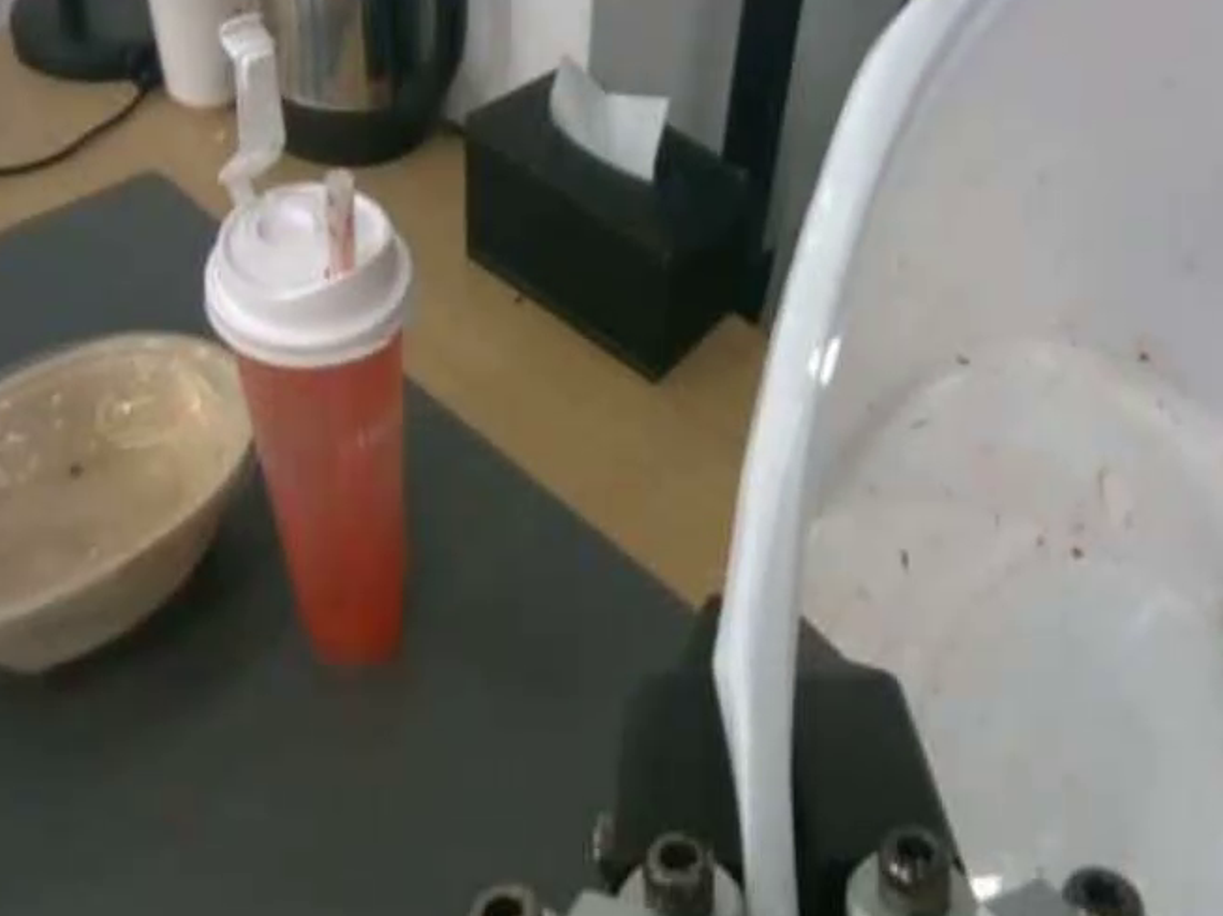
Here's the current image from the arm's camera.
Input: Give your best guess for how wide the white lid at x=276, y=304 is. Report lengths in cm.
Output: About 8.7 centimeters
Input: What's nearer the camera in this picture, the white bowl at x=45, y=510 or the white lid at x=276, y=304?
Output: The white lid
